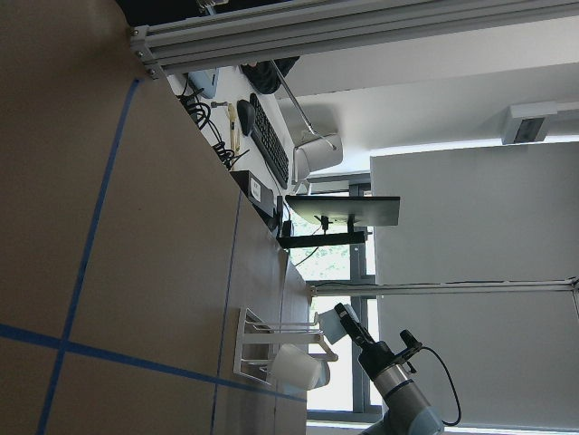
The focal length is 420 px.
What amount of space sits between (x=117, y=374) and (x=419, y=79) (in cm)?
224.7

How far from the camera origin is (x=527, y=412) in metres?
2.27

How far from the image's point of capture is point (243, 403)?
0.88m

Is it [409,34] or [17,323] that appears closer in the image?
[17,323]

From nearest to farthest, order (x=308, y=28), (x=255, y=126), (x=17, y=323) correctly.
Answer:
(x=17, y=323)
(x=308, y=28)
(x=255, y=126)

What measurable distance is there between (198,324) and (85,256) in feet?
0.96

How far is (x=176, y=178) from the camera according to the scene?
2.162 feet

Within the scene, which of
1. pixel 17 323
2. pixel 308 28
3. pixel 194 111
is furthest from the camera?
pixel 194 111

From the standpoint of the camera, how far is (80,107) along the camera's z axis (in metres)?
0.46

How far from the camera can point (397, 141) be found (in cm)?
286.3

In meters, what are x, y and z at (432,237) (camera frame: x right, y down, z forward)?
(0.920, 0.116, 2.710)

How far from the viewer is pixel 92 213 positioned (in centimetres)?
46.8

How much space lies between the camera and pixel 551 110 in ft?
7.81

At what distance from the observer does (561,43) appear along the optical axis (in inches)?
85.49

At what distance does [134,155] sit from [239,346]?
467 mm

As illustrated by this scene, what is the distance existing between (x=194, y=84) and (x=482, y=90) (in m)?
1.96

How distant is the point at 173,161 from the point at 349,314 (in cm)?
51.1

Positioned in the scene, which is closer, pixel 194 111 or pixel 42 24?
pixel 42 24

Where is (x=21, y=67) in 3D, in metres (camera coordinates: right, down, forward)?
(-0.247, -0.140, 0.385)

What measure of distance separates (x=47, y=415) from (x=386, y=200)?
2.976ft

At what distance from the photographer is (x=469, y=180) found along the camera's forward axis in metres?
2.75

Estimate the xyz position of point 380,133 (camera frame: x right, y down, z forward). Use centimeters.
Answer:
(60.0, -57.1, 279.0)

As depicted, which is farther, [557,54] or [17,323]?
[557,54]
